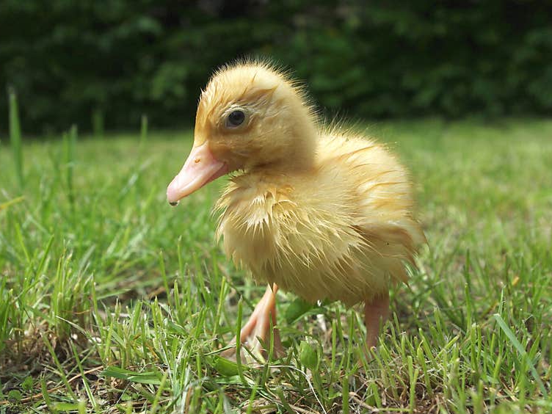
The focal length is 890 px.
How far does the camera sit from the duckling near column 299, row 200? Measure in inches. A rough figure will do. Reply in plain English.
The duckling near column 299, row 200 is at a depth of 12 inches.
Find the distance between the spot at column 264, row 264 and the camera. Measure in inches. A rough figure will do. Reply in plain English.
The spot at column 264, row 264 appears at a camera distance of 12 inches.
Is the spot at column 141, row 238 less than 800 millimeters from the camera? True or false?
True
